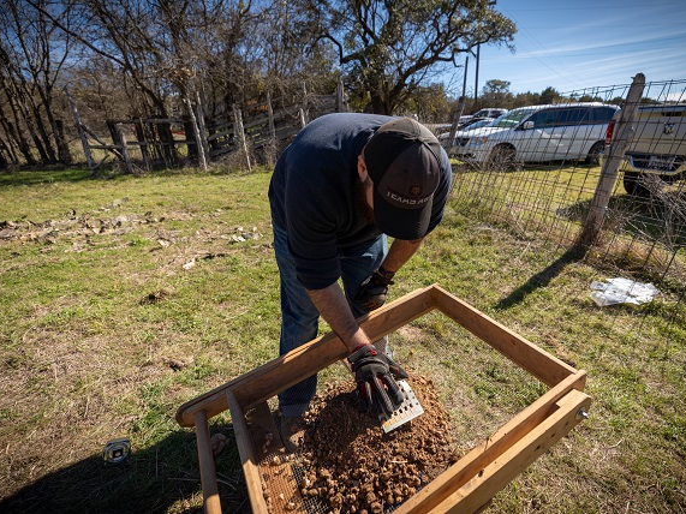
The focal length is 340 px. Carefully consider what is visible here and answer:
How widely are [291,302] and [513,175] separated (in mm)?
6861

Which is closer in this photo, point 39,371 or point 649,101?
point 39,371

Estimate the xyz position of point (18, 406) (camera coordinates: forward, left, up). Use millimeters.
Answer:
(2319, 2183, -1007)

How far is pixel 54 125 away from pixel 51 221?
942cm

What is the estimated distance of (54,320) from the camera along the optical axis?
10.4 ft

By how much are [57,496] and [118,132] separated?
1188 centimetres

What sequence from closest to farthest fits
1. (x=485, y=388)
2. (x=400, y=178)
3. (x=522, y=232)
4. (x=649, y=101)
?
1. (x=400, y=178)
2. (x=485, y=388)
3. (x=649, y=101)
4. (x=522, y=232)

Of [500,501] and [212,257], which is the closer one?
[500,501]

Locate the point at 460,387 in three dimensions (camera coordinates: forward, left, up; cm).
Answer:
(229, -81, -89)

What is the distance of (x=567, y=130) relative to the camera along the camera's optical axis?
829 cm

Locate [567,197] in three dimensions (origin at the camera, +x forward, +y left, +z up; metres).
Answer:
(6.44, -4.35, 1.15)

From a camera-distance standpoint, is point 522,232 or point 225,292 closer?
point 225,292

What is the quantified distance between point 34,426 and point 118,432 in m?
0.55

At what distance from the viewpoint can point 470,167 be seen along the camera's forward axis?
6.77 meters

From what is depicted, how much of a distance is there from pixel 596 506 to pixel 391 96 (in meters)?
16.5

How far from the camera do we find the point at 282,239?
181 centimetres

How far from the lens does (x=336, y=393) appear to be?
5.91ft

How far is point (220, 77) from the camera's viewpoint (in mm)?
12051

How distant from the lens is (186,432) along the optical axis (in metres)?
2.13

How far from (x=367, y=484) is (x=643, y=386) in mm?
2122

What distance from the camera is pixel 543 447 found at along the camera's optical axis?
115 centimetres

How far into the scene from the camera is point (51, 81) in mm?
12460

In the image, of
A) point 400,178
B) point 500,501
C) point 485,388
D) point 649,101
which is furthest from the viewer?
point 649,101
